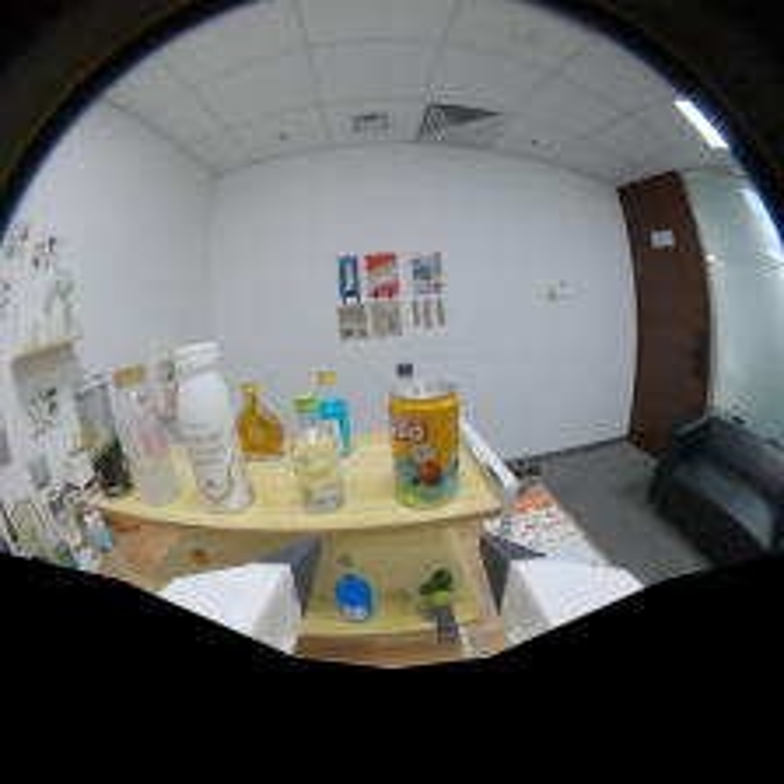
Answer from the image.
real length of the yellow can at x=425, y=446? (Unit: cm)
9.9 cm.
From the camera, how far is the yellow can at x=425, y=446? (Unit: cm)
21.9 cm.
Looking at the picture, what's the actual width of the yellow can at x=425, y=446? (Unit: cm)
4.7 cm.
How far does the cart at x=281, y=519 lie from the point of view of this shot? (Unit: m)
0.228 m.
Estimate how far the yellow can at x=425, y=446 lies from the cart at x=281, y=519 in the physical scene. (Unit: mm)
134 mm.
